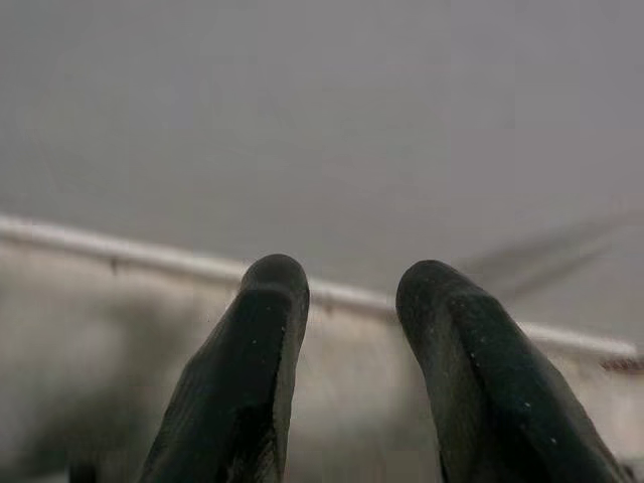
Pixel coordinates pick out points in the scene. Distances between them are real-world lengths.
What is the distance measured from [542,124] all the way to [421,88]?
0.267 ft

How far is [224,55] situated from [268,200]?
171mm

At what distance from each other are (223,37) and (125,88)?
3.96 inches

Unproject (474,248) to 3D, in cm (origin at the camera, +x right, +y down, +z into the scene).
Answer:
(15.1, 0.7, 41.9)

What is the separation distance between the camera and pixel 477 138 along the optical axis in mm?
277

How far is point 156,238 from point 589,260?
1.703 feet

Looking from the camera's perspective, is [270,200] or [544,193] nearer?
[544,193]

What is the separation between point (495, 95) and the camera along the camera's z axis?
0.243 m

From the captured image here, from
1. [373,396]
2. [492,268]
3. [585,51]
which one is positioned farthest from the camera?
[373,396]

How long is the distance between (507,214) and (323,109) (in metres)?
0.187

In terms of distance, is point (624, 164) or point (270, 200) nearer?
point (624, 164)

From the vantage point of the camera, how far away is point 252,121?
30.4 centimetres

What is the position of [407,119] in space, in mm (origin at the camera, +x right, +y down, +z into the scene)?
(54, -81, 274)

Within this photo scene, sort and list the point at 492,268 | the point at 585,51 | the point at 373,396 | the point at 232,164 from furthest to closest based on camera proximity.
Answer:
1. the point at 373,396
2. the point at 492,268
3. the point at 232,164
4. the point at 585,51

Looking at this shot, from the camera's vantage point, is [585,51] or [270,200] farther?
[270,200]

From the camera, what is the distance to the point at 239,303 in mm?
73

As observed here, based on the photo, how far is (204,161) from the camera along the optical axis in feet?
1.189

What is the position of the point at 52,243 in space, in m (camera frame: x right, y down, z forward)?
(-0.415, 0.003, 0.615)

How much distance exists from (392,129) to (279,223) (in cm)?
20.0

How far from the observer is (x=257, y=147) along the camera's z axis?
0.331m

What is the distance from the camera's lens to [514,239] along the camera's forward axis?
39.1 cm

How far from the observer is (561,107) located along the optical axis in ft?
0.793

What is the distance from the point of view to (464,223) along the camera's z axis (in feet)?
1.243
